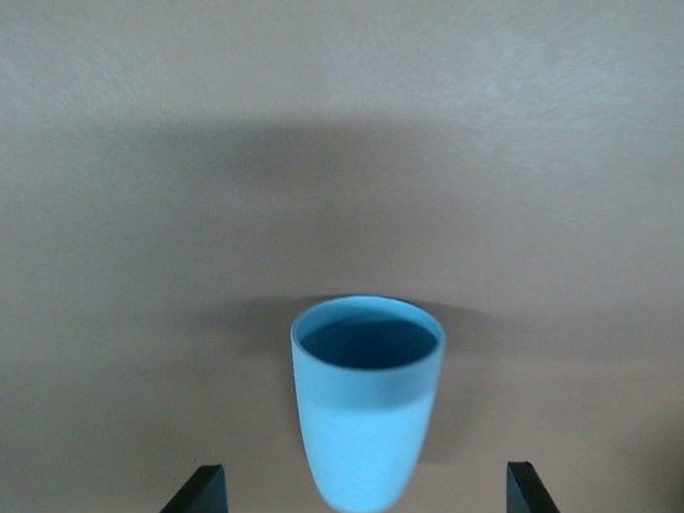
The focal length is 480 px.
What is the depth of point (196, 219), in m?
0.26
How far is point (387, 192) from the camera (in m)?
0.25
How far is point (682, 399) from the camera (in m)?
0.29
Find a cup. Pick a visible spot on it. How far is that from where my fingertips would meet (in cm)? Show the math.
Where the fingertips would meet: pixel (367, 472), depth ≈ 16.4 cm
Cup: pixel (366, 351), depth ≈ 28.0 cm
Forward = object depth − fingertip depth = 28.0 − 16.4 = 11.6 cm
Right of the fingertips ≈ -0.8 cm
Down from the fingertips ≈ -2.9 cm
Distance = √(forward² + right² + down²) = √(11.6² + (-0.8)² + (-2.9)²) = 12.0 cm
